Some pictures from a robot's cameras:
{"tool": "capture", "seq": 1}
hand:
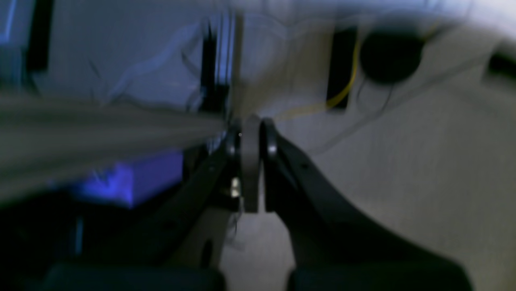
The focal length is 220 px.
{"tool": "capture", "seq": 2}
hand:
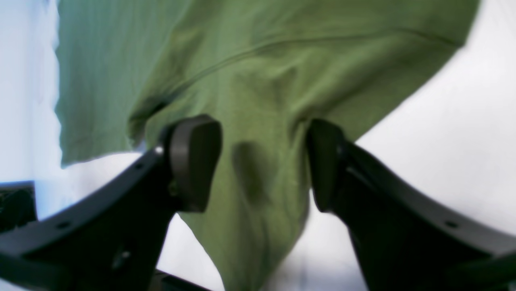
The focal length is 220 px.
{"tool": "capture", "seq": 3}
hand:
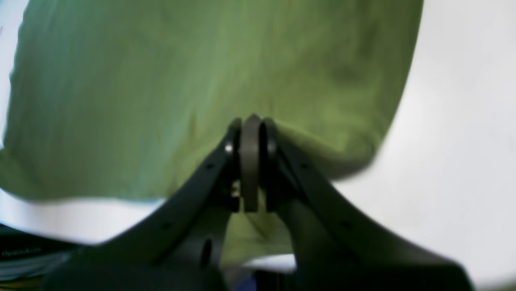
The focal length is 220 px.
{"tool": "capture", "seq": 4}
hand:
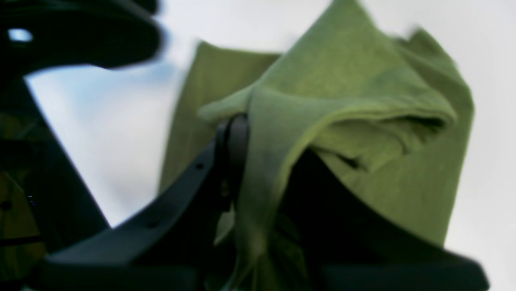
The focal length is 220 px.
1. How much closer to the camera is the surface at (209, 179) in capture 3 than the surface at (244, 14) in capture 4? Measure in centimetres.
15.4cm.
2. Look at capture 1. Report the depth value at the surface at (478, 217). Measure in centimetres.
90.4cm.
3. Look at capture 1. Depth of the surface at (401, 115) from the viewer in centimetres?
86.9cm.
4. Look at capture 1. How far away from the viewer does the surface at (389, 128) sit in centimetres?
87.3cm.
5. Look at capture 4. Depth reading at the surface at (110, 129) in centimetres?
24.1cm.
